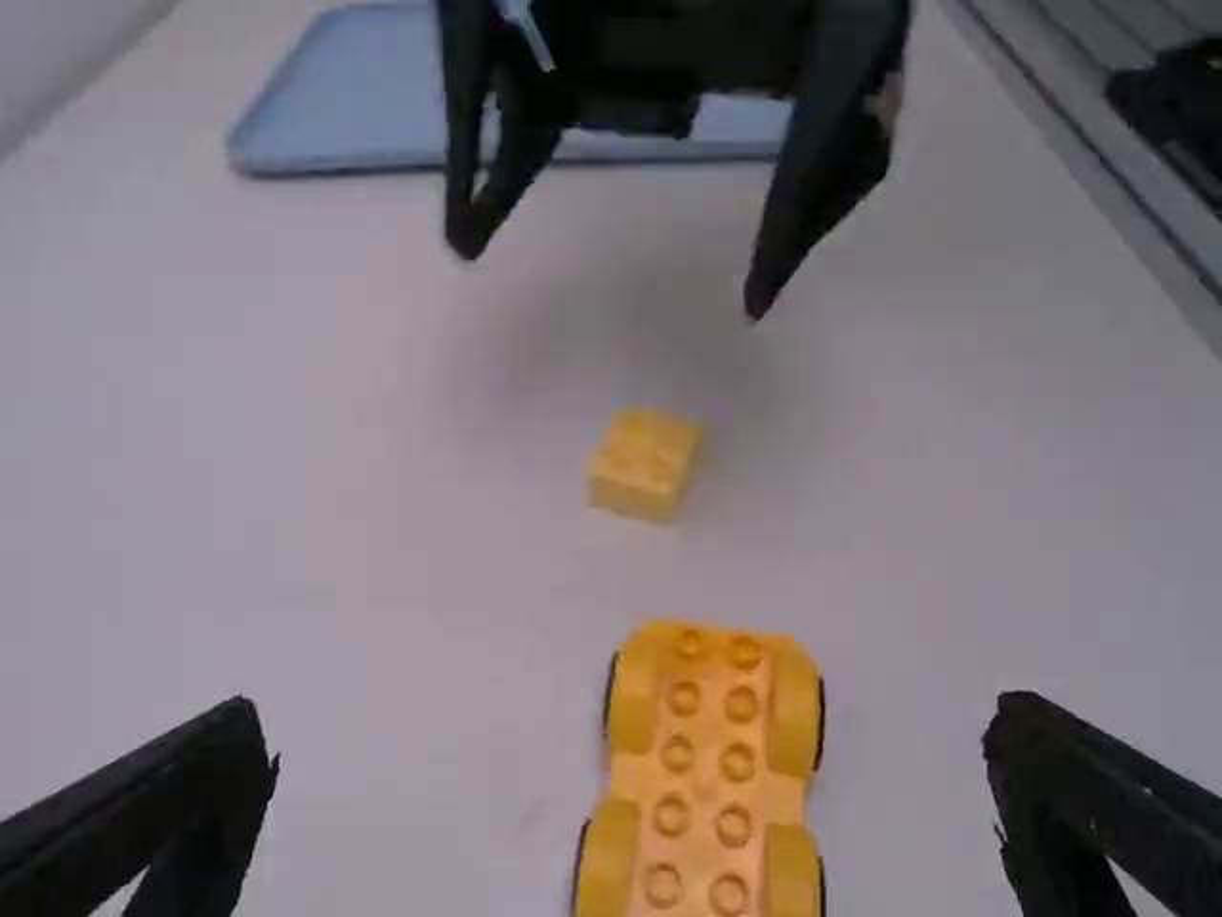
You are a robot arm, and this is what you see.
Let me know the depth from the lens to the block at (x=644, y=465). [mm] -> Close to 271 millimeters.
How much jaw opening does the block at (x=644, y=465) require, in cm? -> Roughly 3.6 centimeters.
